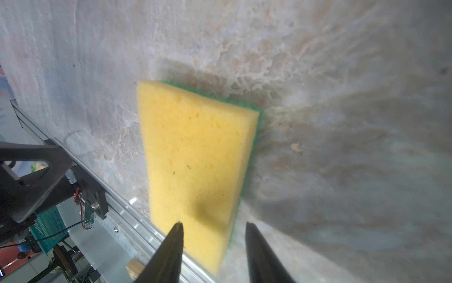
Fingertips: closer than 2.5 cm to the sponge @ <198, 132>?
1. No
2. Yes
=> 1
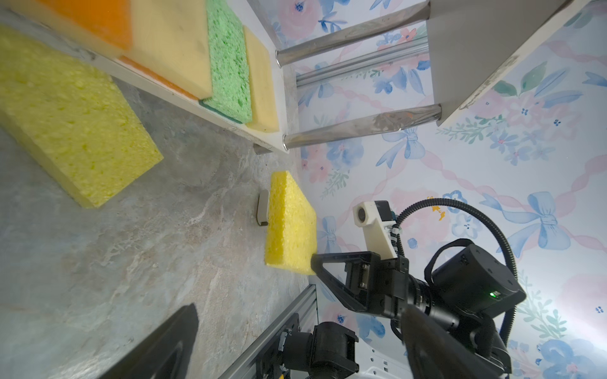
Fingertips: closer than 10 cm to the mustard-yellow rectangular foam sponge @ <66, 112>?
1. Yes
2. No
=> 2
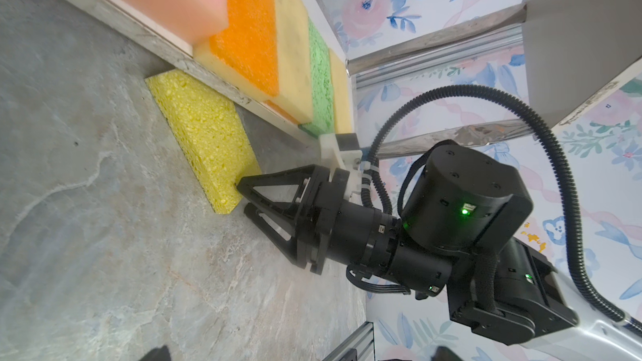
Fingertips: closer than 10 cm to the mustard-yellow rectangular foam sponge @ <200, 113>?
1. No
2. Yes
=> 1
